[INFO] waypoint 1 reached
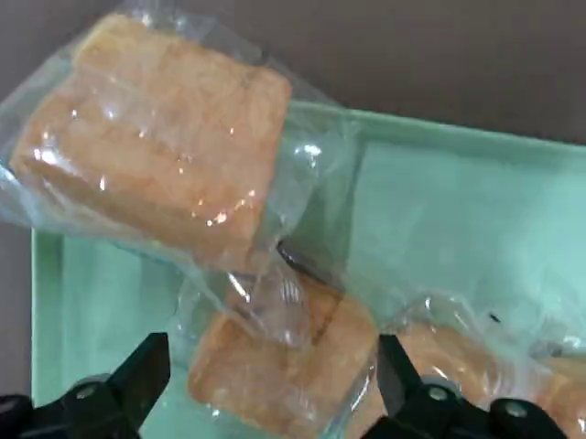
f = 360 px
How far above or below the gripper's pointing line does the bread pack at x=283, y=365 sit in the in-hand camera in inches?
0.6 down
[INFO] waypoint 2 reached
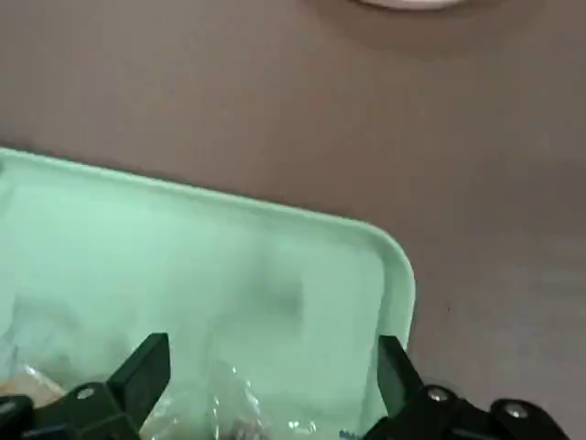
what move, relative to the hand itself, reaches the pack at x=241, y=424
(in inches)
0.7 to the left, 2.0 down, 0.6 forward
